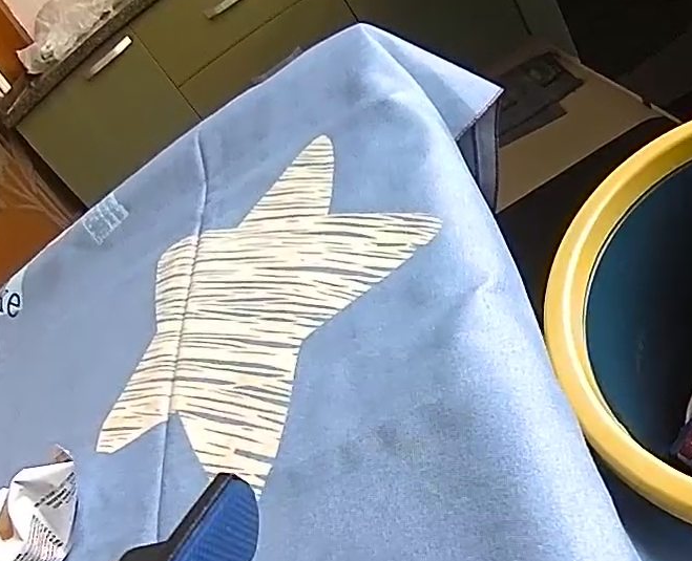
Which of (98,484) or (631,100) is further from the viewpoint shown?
(631,100)

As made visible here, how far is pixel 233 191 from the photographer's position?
0.42m

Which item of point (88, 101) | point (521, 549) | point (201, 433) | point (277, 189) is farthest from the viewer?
point (88, 101)

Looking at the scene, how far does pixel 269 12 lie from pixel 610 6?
0.81 metres

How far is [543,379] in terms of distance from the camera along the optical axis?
0.686 feet

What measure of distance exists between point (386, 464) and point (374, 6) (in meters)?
1.52

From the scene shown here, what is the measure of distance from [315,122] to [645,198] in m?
0.21

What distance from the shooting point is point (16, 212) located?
137.8cm

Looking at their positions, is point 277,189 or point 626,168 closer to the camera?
point 626,168

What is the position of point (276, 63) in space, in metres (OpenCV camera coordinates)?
(-0.192, -0.541, 1.564)

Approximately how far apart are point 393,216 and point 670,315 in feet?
0.55

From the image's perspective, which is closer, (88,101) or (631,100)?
(631,100)

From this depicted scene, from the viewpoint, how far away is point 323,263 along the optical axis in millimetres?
309

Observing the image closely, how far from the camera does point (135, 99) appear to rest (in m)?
1.54

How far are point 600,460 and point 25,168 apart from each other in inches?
64.46

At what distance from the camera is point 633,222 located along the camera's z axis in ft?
0.98

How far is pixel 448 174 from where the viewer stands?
309 millimetres

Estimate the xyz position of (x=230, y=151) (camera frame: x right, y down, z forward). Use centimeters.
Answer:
(-8.4, -9.0, 44.8)

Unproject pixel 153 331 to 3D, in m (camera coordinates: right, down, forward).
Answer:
(-0.114, 0.029, 0.367)

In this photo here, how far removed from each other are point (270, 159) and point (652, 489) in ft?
1.01

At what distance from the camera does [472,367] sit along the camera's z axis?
0.708ft

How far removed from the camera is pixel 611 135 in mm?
1327

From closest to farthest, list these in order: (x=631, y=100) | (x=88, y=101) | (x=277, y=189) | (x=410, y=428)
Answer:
(x=410, y=428), (x=277, y=189), (x=631, y=100), (x=88, y=101)
